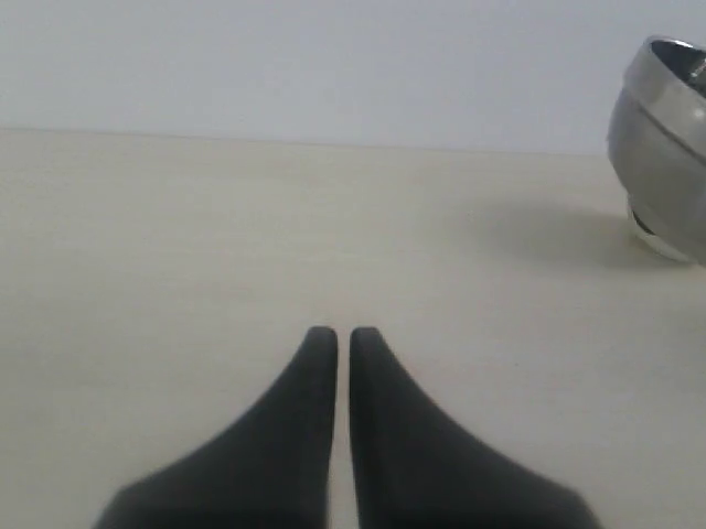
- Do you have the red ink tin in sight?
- nope
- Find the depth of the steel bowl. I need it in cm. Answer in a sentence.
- The picture puts the steel bowl at a depth of 35.3 cm.
